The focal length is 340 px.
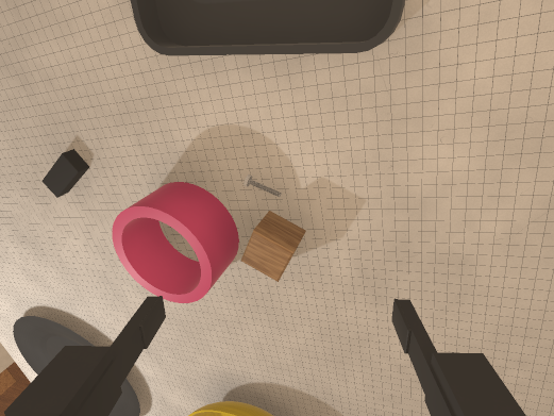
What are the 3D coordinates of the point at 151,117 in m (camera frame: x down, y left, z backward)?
(-0.073, 0.101, -0.279)

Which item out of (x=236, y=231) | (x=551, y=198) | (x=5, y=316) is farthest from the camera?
(x=5, y=316)

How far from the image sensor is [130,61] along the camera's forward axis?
0.262 metres

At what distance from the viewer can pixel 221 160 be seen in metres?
0.273

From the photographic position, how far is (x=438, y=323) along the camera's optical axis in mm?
269

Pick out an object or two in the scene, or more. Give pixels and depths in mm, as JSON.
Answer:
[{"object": "bolt", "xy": [259, 185], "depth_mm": 263}, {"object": "block", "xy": [65, 172], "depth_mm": 326}, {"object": "cube", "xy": [272, 245], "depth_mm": 249}]

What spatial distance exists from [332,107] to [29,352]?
2.121ft

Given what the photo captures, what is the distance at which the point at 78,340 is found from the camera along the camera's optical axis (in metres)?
0.490

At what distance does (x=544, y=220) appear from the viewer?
0.677 ft

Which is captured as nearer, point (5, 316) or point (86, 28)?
point (86, 28)

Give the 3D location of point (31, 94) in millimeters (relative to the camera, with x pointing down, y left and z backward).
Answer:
(-102, 221, -315)

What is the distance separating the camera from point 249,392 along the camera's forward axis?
414 millimetres

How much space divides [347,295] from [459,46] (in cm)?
19.8

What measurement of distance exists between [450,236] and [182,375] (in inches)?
15.32

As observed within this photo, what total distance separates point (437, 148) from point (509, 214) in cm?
6.4

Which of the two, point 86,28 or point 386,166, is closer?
point 386,166

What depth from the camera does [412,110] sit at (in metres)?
0.206

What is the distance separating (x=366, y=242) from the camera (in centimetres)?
25.9
